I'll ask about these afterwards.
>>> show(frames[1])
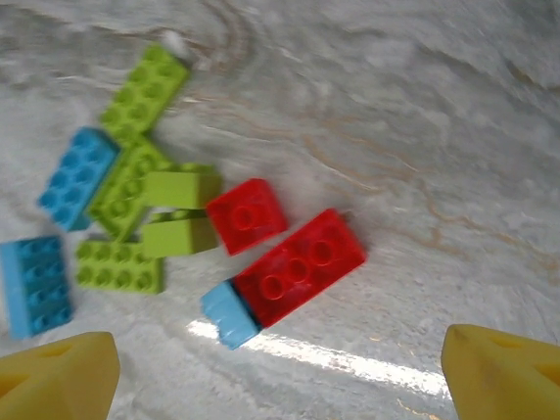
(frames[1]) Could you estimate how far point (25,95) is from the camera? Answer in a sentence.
Measured from the camera, point (25,95) is 11 inches away.
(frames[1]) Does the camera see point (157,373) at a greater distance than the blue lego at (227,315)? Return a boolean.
True
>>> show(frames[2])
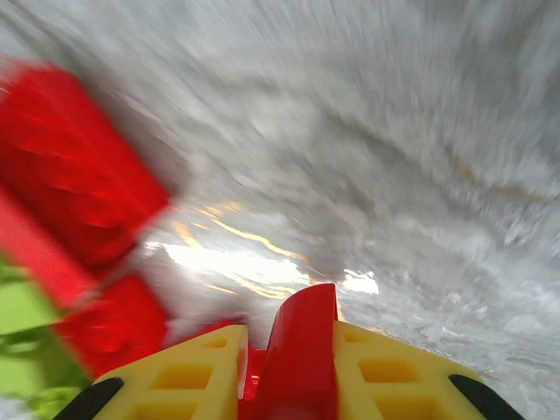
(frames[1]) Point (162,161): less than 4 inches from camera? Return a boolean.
False
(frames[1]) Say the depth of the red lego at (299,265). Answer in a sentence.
Relative to the camera, the red lego at (299,265) sits at a depth of 8 inches.
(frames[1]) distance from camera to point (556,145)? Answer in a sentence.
The range from the camera to point (556,145) is 7 inches.
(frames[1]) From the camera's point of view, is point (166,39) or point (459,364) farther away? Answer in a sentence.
Of the pair point (459,364) and point (166,39), the one farther out is point (166,39).
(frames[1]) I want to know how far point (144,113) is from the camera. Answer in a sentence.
The image puts point (144,113) at a depth of 9 inches.
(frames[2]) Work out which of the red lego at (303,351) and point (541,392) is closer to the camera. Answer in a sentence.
Of the two, the red lego at (303,351) and point (541,392), the one nearest the camera is the red lego at (303,351).
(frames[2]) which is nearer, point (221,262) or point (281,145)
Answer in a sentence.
Between point (221,262) and point (281,145), the one closer to the camera is point (281,145).
